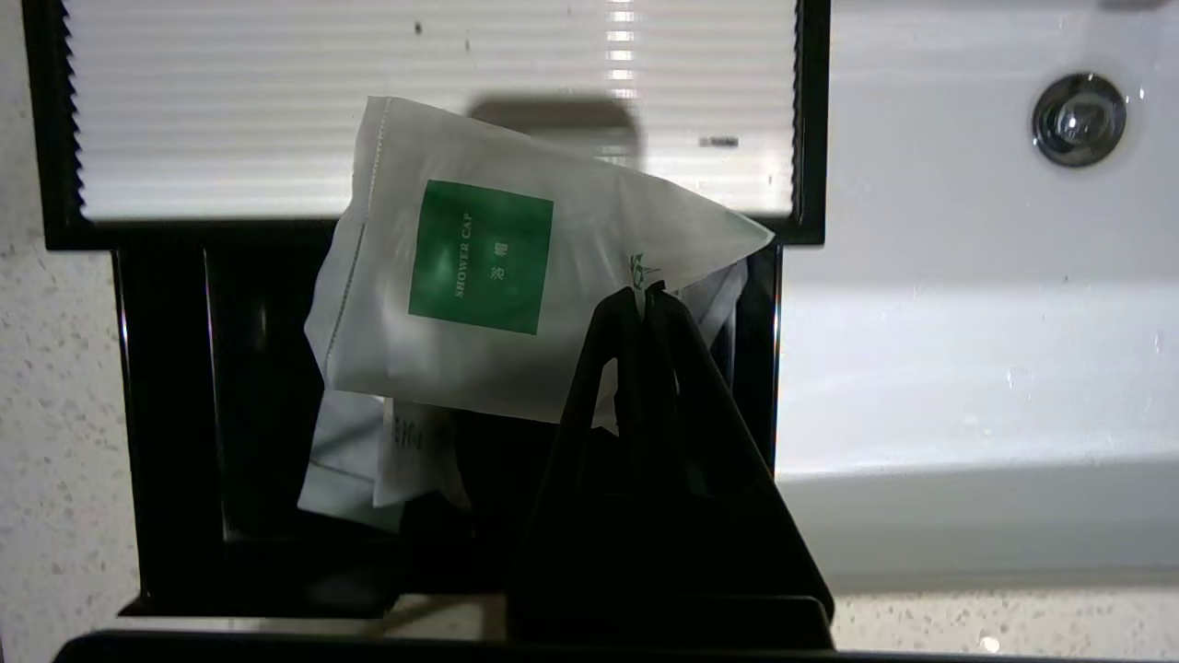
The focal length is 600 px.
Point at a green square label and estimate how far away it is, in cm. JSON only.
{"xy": [484, 226], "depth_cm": 14.1}
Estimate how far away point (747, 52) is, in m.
0.166
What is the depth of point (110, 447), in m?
0.240
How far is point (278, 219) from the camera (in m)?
0.169
